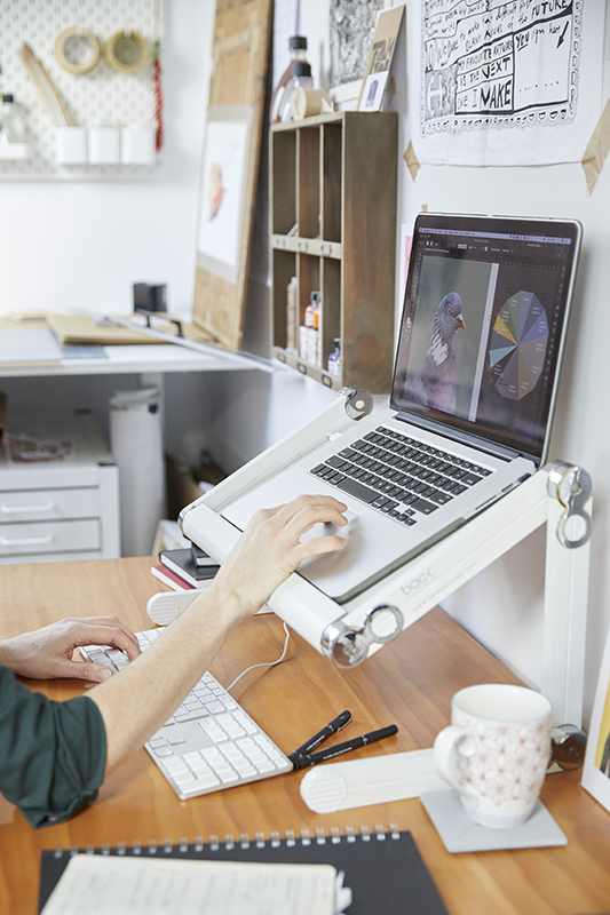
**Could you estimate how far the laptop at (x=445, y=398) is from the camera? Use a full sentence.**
In camera coordinates, the laptop at (x=445, y=398) has a depth of 1.47 m.

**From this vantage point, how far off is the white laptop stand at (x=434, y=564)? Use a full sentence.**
By my estimate, the white laptop stand at (x=434, y=564) is 1.23 m from the camera.

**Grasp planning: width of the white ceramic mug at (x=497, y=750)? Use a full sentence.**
The true width of the white ceramic mug at (x=497, y=750) is 0.10 m.

